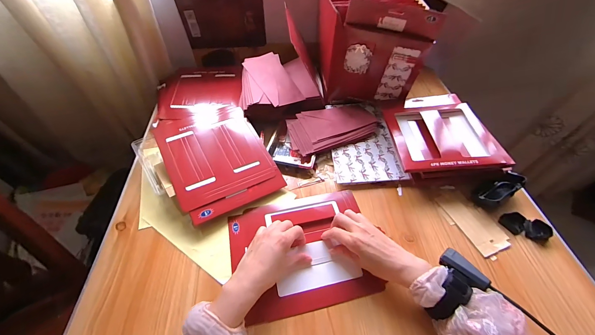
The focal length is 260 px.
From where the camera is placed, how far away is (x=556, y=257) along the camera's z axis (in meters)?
0.46

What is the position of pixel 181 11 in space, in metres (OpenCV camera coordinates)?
(-0.318, -0.429, 0.716)

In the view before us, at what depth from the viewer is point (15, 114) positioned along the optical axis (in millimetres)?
848

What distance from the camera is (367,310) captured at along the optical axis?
16.01 inches

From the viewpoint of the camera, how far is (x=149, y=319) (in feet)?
1.31

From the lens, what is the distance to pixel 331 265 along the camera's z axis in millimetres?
453

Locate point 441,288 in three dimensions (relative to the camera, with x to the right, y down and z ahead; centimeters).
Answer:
(19.9, 16.7, 36.0)

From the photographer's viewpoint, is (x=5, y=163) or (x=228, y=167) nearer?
(x=228, y=167)

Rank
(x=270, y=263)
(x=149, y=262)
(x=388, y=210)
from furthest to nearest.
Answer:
(x=388, y=210) > (x=149, y=262) > (x=270, y=263)

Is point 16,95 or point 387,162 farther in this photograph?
point 16,95

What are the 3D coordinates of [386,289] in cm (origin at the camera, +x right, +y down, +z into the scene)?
(14.7, 20.1, 43.2)

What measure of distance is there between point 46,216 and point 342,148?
112.3 centimetres

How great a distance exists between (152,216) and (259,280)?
278 millimetres

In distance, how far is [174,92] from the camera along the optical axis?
2.378 ft

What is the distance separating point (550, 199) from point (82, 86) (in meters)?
2.23

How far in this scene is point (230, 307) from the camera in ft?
1.14

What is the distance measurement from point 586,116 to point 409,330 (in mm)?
1313

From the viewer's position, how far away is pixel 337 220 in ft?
1.49

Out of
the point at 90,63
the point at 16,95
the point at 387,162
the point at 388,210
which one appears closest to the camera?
the point at 388,210

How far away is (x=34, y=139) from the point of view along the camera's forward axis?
90.7 cm

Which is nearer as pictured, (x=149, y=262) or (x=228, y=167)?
(x=149, y=262)

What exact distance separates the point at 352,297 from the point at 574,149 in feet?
4.67

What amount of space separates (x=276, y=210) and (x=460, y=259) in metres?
0.32
